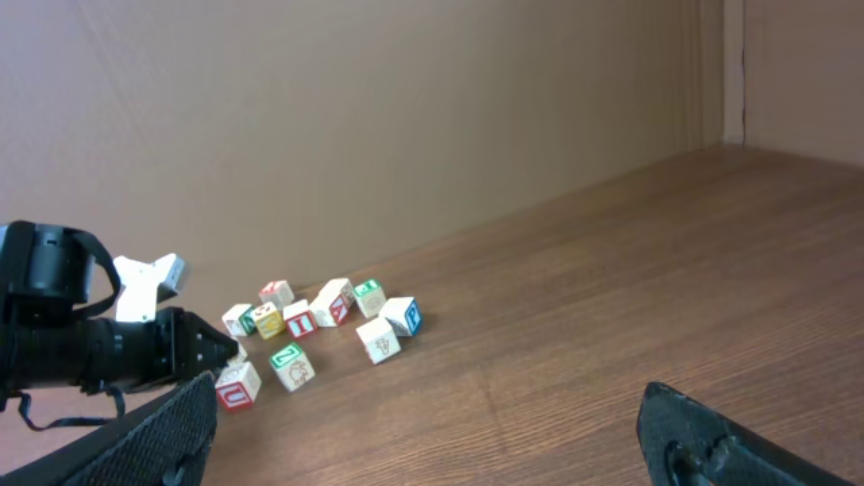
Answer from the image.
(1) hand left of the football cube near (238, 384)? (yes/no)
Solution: no
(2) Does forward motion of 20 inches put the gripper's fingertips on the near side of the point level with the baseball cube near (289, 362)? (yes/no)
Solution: no
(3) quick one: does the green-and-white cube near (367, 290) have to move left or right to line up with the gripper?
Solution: right
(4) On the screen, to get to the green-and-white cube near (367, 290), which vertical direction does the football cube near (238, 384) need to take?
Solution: up
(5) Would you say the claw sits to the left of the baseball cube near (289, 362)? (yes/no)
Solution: no
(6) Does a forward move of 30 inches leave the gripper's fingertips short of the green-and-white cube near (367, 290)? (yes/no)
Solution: no
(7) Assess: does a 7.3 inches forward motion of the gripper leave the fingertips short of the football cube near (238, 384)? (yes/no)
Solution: yes
